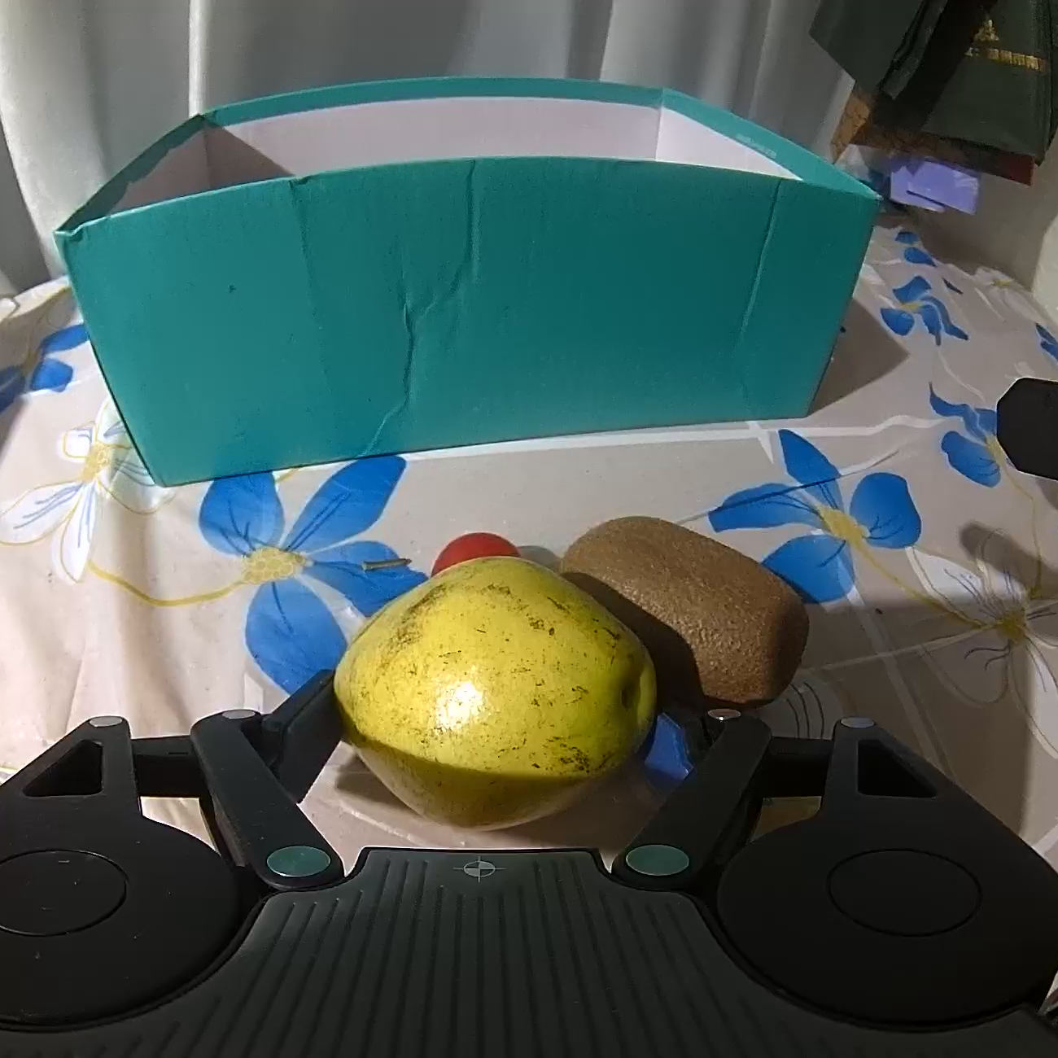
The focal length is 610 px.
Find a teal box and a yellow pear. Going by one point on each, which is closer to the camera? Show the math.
Teal box: at (391, 266), depth ≈ 16.5 cm
Yellow pear: at (491, 692), depth ≈ 10.3 cm
Compare the depths: 10.3 < 16.5
Closer: yellow pear
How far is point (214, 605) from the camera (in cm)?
18.2
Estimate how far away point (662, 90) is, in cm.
28.9
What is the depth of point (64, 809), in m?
0.06
